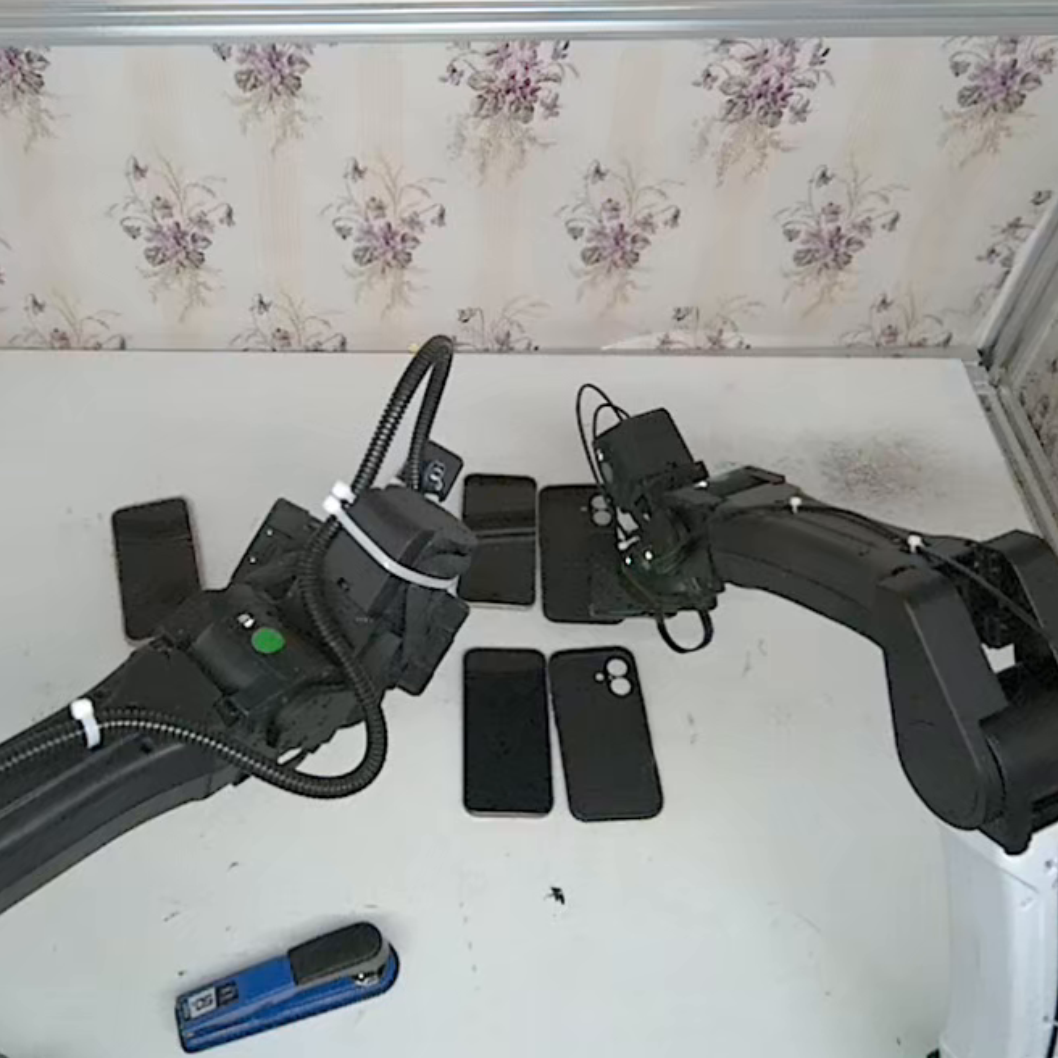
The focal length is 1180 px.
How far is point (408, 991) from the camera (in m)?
0.83
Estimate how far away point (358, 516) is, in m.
0.59
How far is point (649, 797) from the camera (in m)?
0.92
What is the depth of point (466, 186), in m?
1.16
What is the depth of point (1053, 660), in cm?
57.2
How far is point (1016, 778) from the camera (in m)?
0.55
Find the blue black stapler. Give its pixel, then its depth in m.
(355, 960), 0.787 m
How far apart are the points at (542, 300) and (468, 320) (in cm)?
8.1
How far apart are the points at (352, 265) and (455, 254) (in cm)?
10.8
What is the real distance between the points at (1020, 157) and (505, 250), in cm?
49.7
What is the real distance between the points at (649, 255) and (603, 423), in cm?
18.5
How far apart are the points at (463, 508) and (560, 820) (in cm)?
30.9
